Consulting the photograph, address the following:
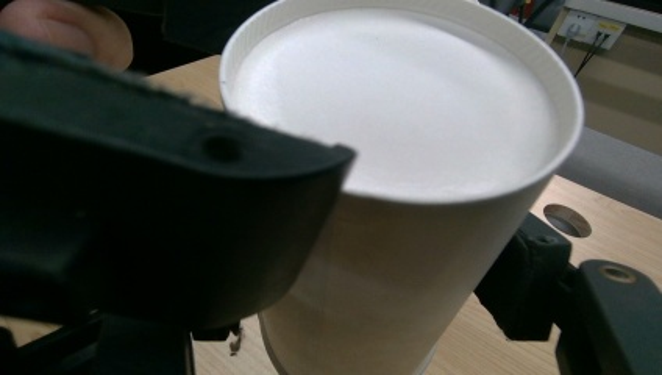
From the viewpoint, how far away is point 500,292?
0.08 metres

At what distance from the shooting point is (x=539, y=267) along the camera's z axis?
7.5cm

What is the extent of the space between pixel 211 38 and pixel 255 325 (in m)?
0.21

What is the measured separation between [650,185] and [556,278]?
2.18 metres

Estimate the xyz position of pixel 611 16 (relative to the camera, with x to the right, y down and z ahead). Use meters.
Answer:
(0.904, -0.548, 1.084)

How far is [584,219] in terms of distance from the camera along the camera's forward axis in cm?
37.6

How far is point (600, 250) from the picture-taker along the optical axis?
1.123ft

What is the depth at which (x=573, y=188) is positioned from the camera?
41.8cm

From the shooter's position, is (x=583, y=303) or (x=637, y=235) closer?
(x=583, y=303)

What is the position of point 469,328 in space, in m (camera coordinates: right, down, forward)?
(0.108, 0.110, 0.261)

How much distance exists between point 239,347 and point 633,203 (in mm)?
1917

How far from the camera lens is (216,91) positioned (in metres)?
0.47

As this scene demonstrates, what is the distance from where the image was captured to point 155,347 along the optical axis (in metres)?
0.05

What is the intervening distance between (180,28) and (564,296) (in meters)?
0.11

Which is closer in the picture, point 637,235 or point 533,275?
point 533,275

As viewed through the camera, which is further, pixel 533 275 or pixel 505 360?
pixel 505 360

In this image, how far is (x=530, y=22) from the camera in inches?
113.46

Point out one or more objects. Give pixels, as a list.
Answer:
- cup [405,157]
